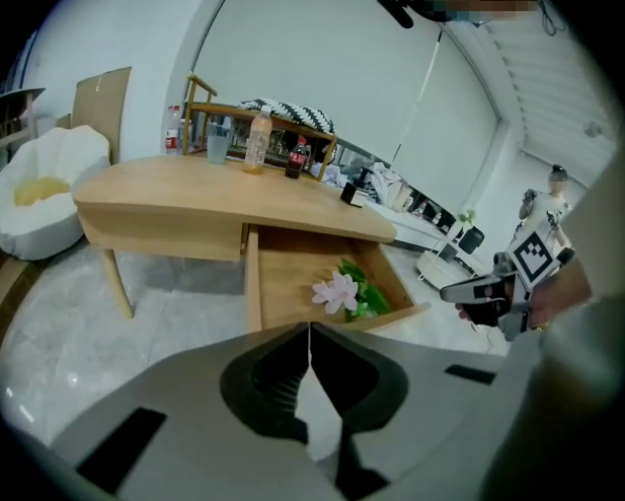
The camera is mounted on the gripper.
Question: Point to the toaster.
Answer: I can't see the toaster here.

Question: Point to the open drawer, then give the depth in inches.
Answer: 289,284, 12 in

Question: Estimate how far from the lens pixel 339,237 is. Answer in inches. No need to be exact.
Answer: Approx. 19 in

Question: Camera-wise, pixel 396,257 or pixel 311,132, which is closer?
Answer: Pixel 311,132

